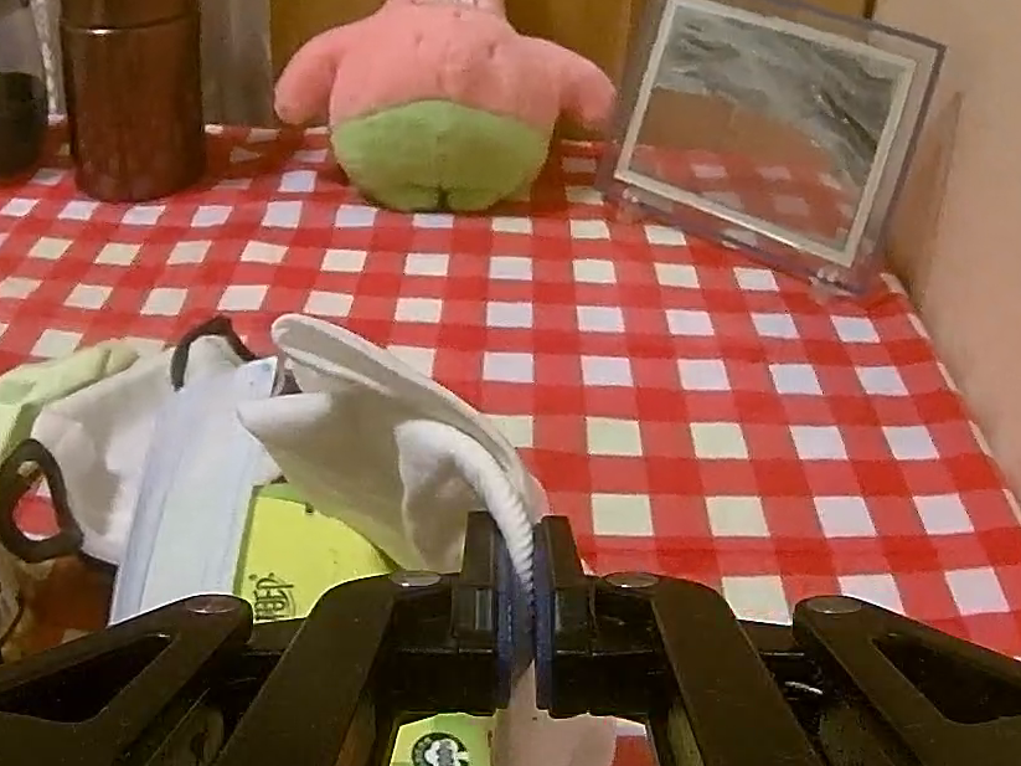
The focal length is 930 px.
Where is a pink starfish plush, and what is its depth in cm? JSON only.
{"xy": [450, 78], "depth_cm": 61.8}
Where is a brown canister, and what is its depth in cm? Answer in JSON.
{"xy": [134, 66], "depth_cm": 62.8}
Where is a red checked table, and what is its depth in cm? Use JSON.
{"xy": [705, 401], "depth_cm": 50.3}
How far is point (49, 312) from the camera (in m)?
0.54
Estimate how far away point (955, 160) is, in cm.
56.7
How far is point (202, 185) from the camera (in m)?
0.70
